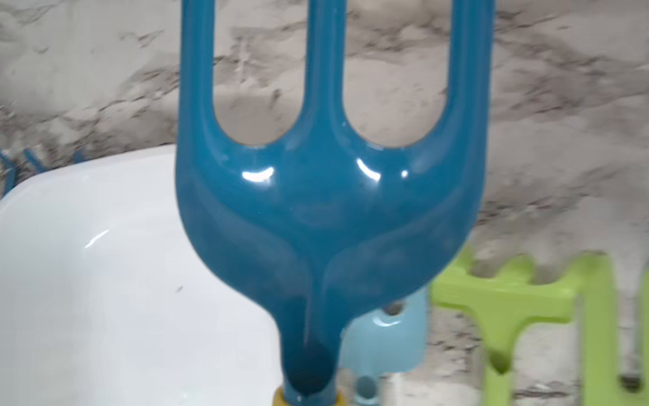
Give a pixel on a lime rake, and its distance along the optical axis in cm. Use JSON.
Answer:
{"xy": [507, 295], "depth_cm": 21.3}

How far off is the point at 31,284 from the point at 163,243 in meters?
0.073

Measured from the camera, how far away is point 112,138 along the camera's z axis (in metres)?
0.257

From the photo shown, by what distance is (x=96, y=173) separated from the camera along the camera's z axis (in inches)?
7.21

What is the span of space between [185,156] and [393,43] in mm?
199

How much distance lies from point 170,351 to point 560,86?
0.887 feet

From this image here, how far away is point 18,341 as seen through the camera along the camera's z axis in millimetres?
193

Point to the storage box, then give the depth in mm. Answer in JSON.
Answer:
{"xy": [75, 337], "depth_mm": 232}

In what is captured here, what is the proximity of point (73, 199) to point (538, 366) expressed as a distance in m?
0.262

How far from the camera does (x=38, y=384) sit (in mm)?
204

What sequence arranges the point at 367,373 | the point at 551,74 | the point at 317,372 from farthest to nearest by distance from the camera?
the point at 551,74 > the point at 367,373 > the point at 317,372

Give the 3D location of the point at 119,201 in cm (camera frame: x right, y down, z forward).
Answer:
(-11.7, 0.0, 21.2)

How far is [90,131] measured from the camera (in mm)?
259

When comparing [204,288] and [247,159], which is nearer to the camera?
[247,159]

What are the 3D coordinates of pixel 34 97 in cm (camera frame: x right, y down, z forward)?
(-20.9, -7.0, 26.8)

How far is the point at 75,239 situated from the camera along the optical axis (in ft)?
0.736

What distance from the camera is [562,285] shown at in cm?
21.4

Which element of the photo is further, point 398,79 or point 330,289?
point 398,79

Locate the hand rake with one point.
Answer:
[330, 223]

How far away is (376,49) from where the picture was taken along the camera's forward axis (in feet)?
0.821
